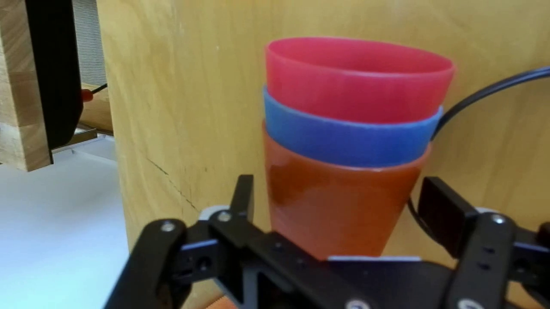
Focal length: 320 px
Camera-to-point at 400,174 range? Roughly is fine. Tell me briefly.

Approximately 0.13 m.

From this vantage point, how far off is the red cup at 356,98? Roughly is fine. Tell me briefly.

Depth: 0.11 m.

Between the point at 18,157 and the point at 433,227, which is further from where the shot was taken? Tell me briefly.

The point at 18,157 is deeper.

